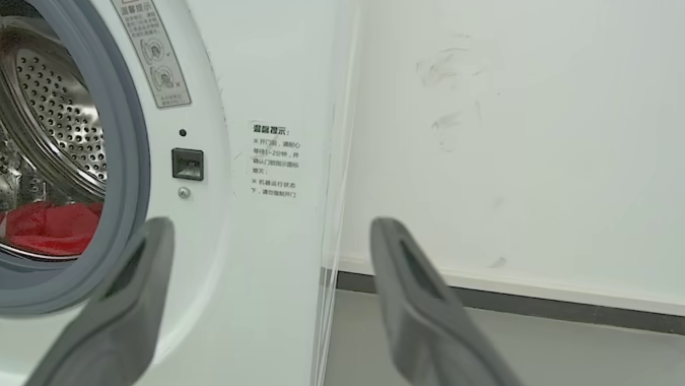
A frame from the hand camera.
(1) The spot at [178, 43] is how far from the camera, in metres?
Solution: Looks like 0.301 metres.
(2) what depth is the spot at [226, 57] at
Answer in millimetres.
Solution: Depth: 284 millimetres.
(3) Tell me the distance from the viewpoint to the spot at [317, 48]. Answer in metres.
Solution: 0.280 metres from the camera.
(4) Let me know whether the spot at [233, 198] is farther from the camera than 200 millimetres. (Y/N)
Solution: Y
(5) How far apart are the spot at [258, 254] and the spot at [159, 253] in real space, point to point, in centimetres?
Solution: Roughly 24.4 centimetres in a straight line.
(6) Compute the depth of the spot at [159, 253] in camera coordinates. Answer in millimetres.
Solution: Roughly 93 millimetres.
